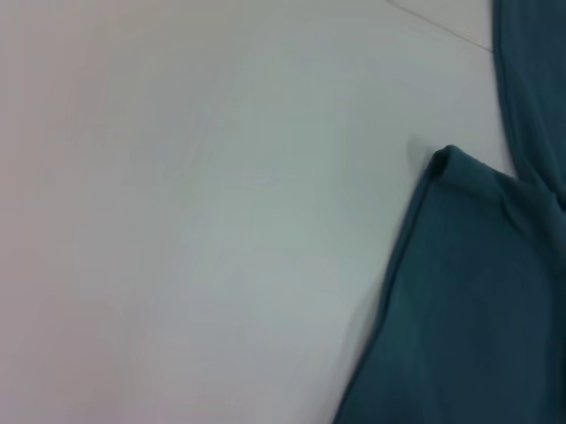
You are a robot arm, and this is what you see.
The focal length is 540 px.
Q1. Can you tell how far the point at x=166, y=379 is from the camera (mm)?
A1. 183 millimeters

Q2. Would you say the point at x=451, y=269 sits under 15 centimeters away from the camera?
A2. no

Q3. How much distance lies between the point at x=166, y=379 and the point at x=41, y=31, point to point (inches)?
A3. 5.9 inches

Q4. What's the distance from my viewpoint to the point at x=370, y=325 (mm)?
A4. 222 millimeters

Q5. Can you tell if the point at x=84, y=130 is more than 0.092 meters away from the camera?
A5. yes

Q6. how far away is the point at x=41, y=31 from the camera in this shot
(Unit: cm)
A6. 22.4 centimeters

